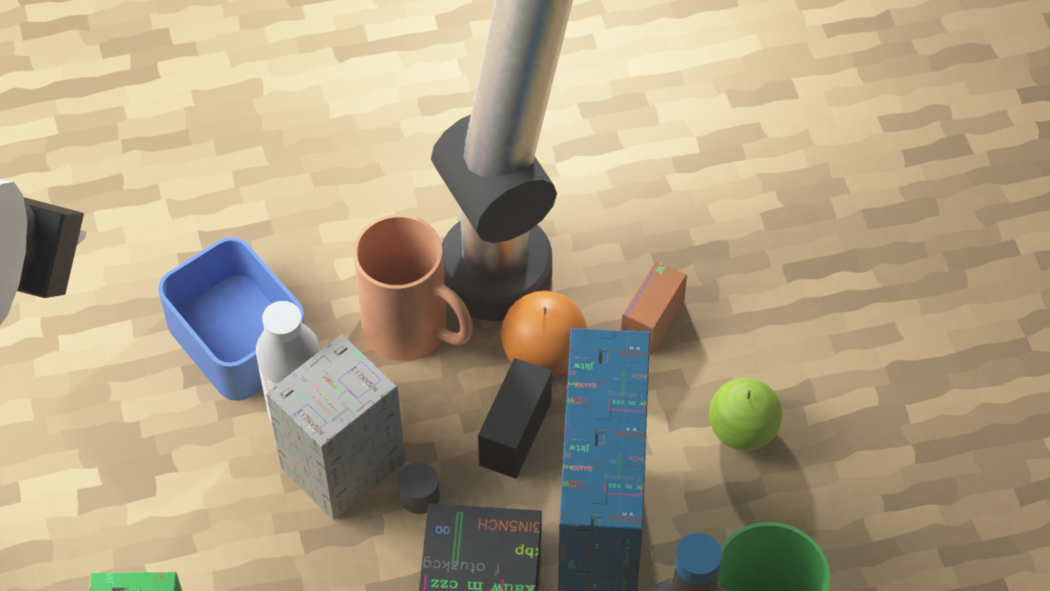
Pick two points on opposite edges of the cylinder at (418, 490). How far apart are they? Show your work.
True size ≈ 4.0 cm
Edge pixels: (416, 463), (421, 513)
Size in pixels = sqrt((421 - 416)^2 + (513 - 463)^2) = 50 px
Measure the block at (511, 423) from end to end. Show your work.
True size ≈ 9.3 cm
Edge pixels: (491, 470), (538, 366)
Size in pixels = sqrt((538 - 491)^2 + (470 - 366)^2) = 114 px
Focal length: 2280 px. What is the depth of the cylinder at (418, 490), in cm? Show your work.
Depth = focal length * true size / size in pixels = 2280 * 4.0 / 50 = 182.4 cm
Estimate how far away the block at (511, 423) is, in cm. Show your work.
Depth = focal length * true size / size in pixels = 2280 * 9.3 / 114 = 186.0 cm
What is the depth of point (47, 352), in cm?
193.6
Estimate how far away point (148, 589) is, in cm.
160.1
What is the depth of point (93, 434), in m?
1.89
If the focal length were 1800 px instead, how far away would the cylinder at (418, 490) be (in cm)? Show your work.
Depth = focal length * true size / size in pixels = 1800 * 4.0 / 50 = 144.0 cm
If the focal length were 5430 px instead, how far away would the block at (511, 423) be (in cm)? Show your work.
Depth = focal length * true size / size in pixels = 5430 * 9.3 / 114 = 443.0 cm
